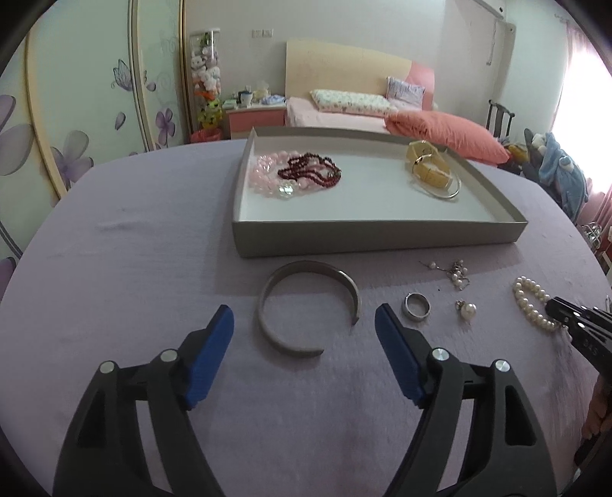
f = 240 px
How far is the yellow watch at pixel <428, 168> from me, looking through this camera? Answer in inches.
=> about 10.3 in
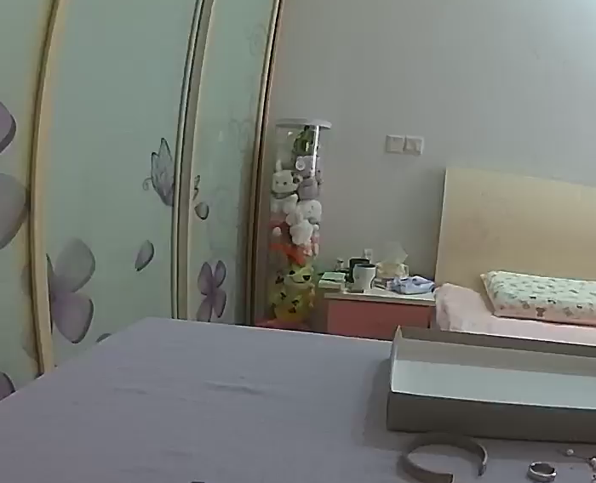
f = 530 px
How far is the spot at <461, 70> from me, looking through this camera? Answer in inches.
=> about 92.6 in
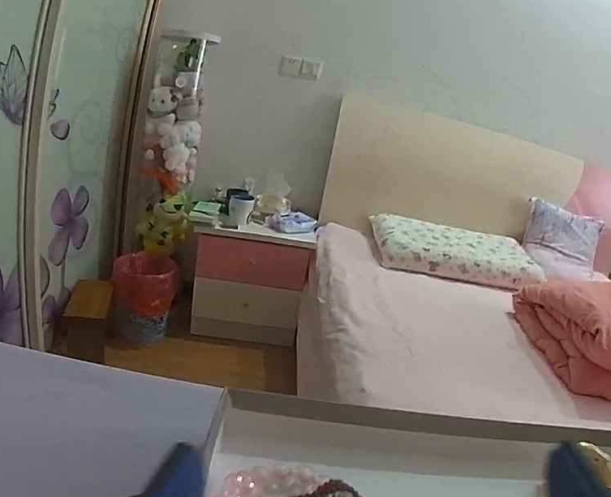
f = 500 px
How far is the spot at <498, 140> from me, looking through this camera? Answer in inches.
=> about 81.9 in
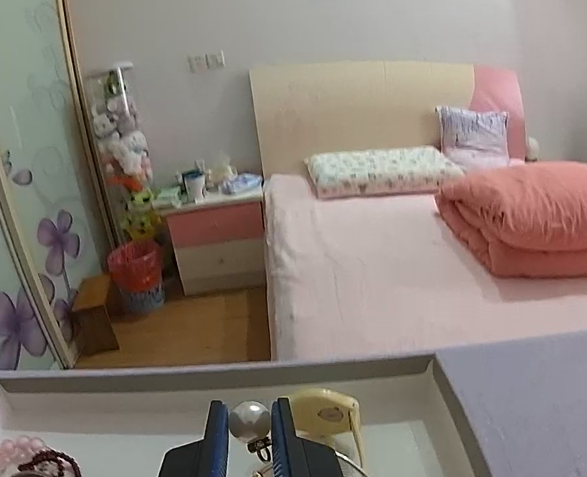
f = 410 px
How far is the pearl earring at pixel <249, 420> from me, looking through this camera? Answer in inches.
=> about 4.5 in
